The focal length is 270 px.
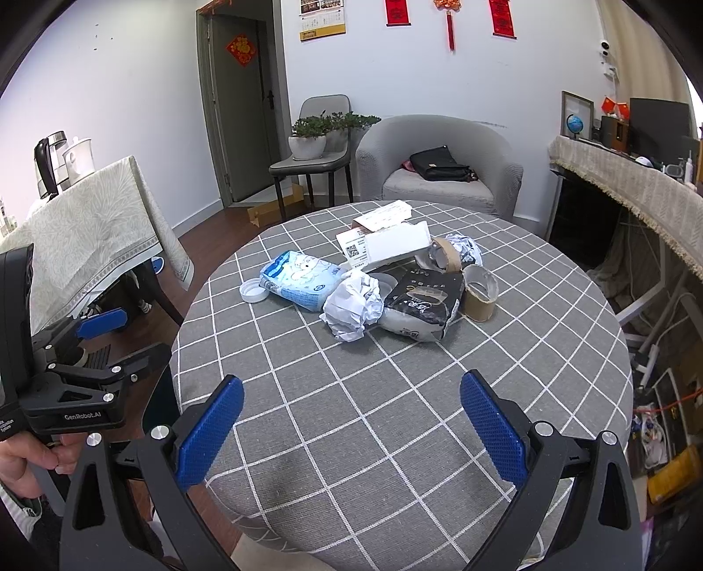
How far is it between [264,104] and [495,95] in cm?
223.7

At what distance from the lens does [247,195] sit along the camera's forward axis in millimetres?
2441

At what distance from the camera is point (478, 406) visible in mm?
86

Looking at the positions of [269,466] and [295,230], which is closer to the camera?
[269,466]

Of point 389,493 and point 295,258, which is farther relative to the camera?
point 295,258

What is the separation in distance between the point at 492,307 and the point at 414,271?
0.257ft

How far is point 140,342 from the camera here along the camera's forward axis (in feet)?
3.053

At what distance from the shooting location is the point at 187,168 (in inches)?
68.88

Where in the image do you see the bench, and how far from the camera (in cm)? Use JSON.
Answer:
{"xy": [396, 395], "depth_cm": 17.0}

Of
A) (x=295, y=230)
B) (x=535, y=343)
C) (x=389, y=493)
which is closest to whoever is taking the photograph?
(x=389, y=493)

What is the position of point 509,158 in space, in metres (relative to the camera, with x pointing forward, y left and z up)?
(0.833, -0.629, 0.546)

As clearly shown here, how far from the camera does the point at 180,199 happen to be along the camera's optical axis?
1.789 m

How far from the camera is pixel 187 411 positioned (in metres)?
0.076

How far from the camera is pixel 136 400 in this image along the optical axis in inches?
27.51

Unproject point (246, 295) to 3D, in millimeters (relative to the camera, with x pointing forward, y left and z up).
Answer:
(254, 104, 1)

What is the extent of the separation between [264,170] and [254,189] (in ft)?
0.832

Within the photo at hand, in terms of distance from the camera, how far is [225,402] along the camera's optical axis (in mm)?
91

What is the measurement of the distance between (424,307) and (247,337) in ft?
0.489
